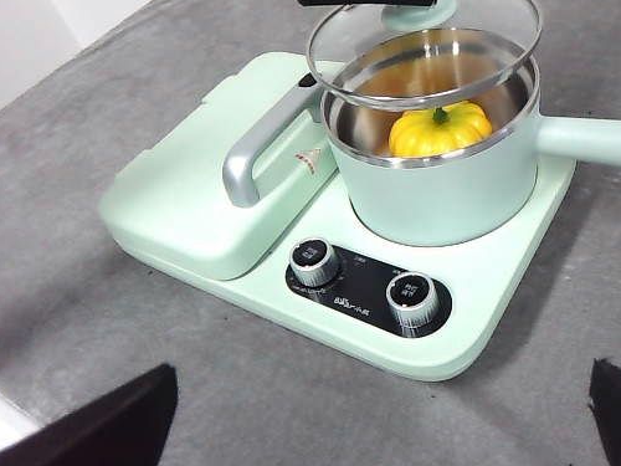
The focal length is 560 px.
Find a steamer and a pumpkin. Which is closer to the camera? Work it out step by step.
Steamer: at (435, 199), depth ≈ 37.9 cm
Pumpkin: at (439, 131), depth ≈ 42.9 cm
Depths: 37.9 < 42.9
Closer to the camera: steamer
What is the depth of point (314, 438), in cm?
39.8
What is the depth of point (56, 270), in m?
0.571
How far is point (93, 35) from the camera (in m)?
1.433
